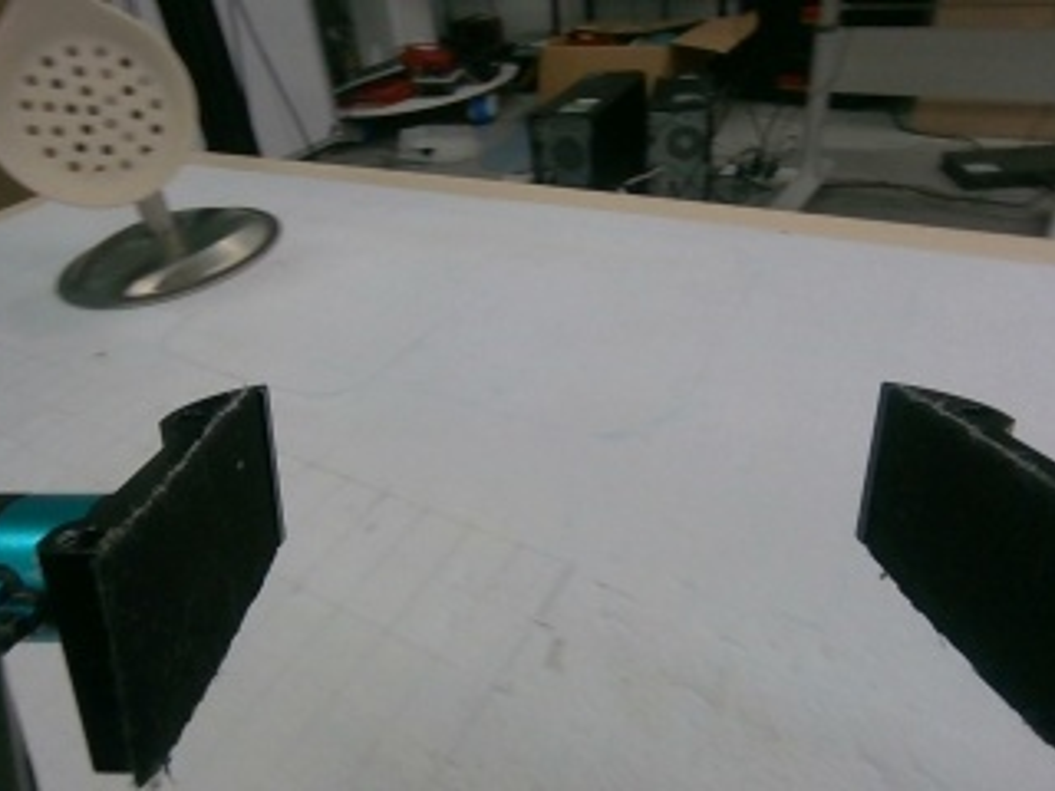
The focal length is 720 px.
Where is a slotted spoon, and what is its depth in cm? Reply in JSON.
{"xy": [84, 107], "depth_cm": 37.9}
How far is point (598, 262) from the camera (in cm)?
39.4
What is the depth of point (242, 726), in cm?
19.9
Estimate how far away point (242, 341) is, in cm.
37.6
